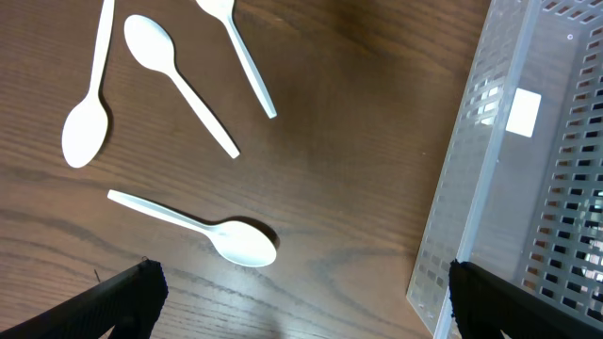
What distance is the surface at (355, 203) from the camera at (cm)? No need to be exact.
The depth is 30cm.
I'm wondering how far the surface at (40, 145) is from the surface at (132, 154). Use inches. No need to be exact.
Around 3in.
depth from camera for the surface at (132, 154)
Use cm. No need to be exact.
Approximately 29cm.
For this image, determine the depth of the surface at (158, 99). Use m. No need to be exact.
Looks like 0.29m.
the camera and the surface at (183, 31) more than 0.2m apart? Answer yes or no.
yes
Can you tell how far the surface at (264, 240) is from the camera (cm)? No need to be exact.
Estimated at 29cm.
